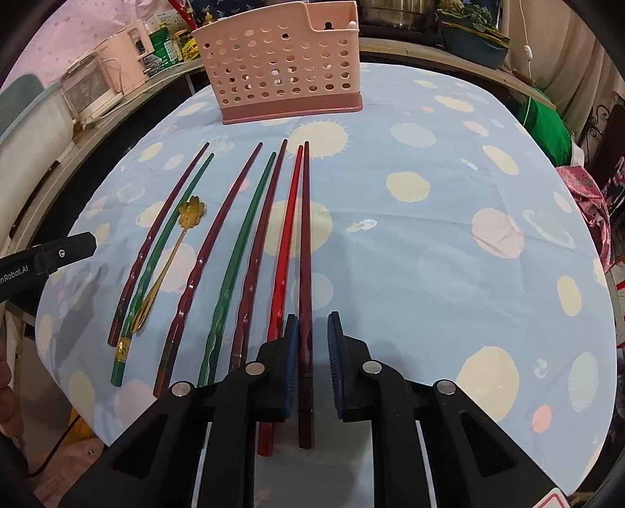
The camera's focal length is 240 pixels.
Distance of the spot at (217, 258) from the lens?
Around 15.8 cm

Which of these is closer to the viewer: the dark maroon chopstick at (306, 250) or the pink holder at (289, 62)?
The dark maroon chopstick

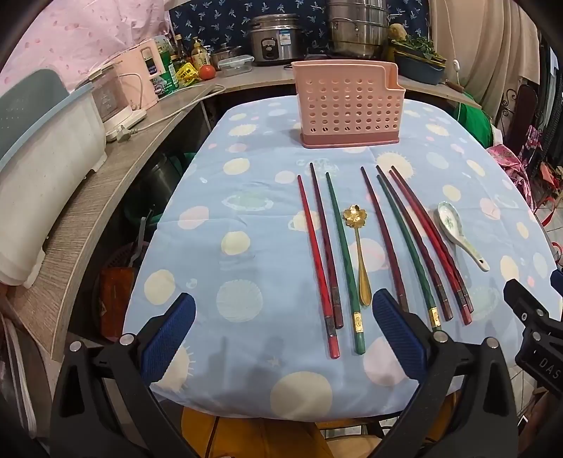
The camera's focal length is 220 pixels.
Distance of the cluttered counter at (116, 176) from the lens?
Around 27.6 cm

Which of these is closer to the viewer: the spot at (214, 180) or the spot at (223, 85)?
The spot at (214, 180)

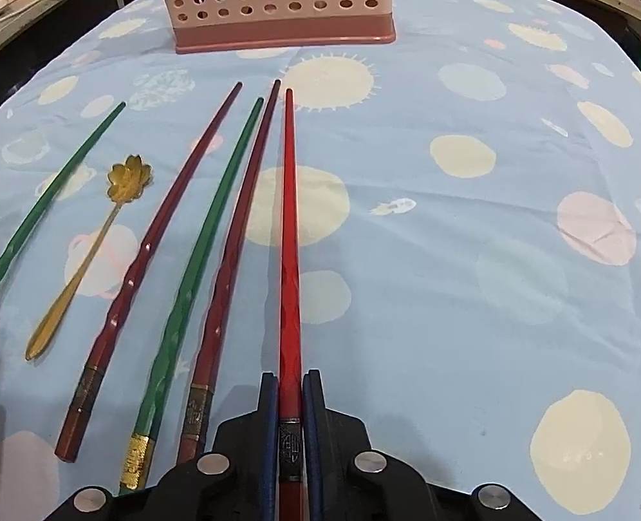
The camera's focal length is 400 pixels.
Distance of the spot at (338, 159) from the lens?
Around 19.7 cm

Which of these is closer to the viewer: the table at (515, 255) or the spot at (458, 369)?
The spot at (458, 369)

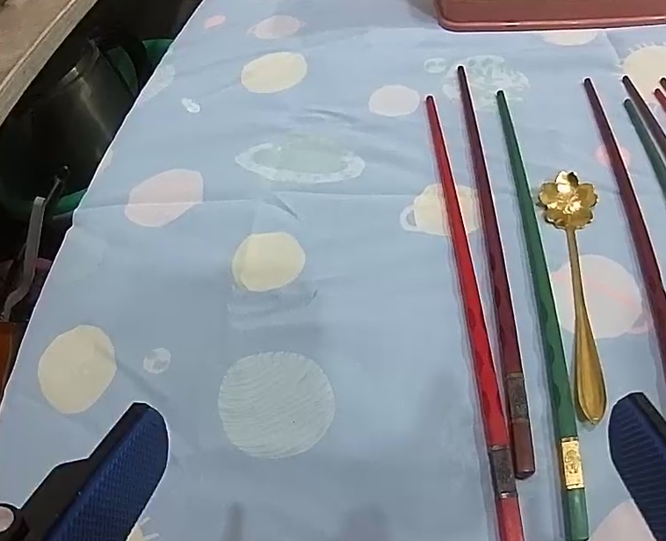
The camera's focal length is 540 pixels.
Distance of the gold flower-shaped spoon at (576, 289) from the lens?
Around 21.4 cm

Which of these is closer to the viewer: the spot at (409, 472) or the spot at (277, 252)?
The spot at (409, 472)

